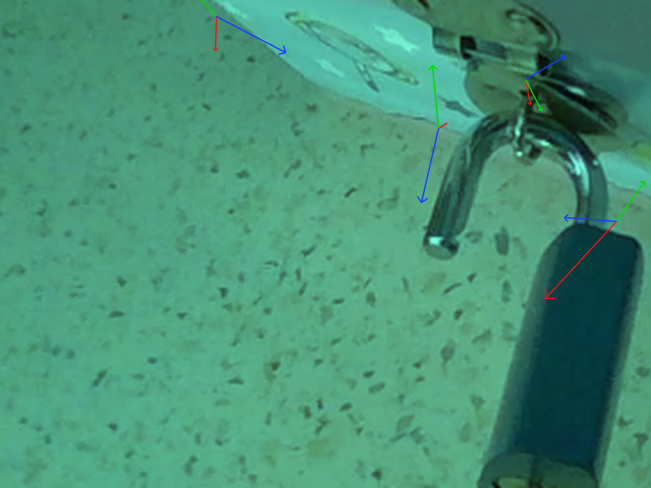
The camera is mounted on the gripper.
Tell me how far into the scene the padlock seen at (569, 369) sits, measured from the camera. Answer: 8.0 cm
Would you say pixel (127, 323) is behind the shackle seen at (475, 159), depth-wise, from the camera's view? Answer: yes
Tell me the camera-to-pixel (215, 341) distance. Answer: 18.9 cm
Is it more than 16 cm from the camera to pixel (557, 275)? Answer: no
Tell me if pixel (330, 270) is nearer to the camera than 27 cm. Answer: yes
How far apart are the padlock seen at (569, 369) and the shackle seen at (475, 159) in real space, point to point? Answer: 3.3 cm
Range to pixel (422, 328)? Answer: 16.0 cm
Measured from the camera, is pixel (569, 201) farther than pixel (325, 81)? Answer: no
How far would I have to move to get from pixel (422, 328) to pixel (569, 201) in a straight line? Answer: 3.4 cm
